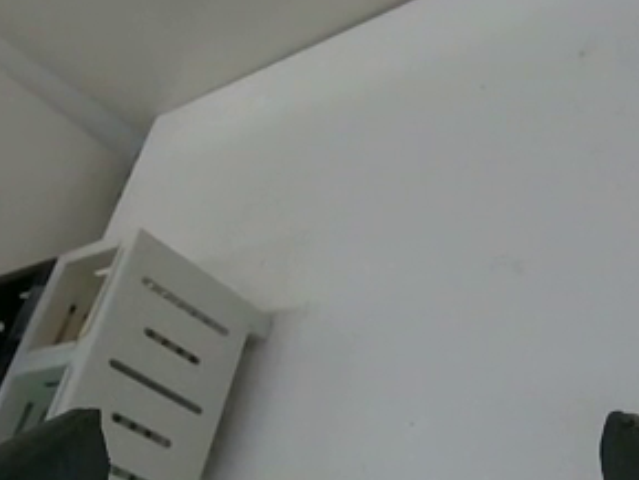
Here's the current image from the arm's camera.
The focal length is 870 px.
Input: I'm wondering how far the point at <78, 206> is from the point at <160, 439>.
(A) 51cm
(B) 92cm
Output: A
Input: I'm wondering how far the point at <346, 308> is from the point at <45, 472>.
(A) 49cm
(B) 76cm
Output: A
Input: I'm wondering how far the point at <102, 222> is from the point at <246, 206>.
(A) 16cm
(B) 31cm
Output: B
Input: Answer this for the image: the point at <268, 246> closer to the camera than the point at <78, 206>?
(A) Yes
(B) No
Output: A
